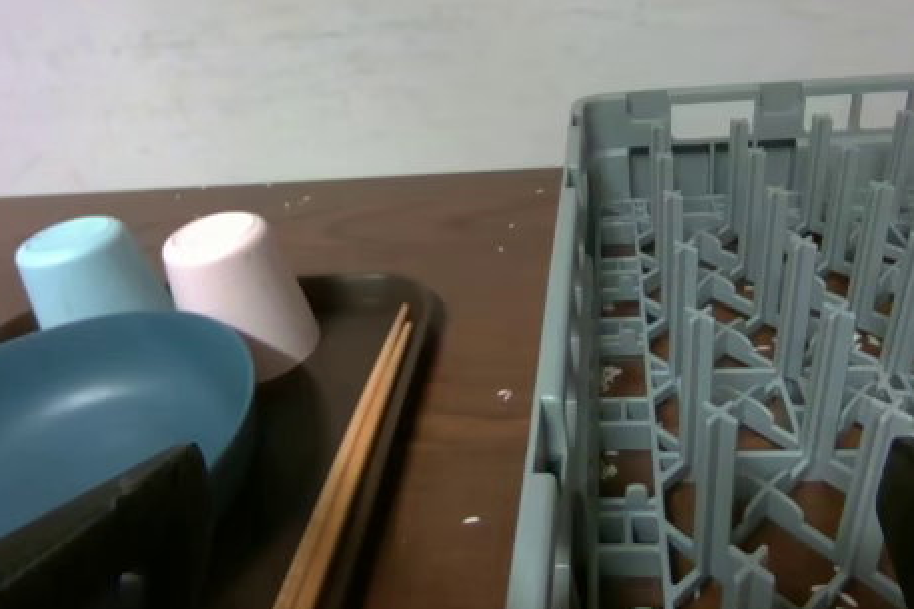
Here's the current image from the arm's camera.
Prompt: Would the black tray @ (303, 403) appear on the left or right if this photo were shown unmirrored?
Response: left

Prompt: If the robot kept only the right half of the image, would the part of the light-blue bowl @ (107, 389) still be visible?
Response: no

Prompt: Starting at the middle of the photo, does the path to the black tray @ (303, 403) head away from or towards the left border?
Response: towards

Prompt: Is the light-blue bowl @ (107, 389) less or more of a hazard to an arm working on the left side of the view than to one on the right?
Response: more

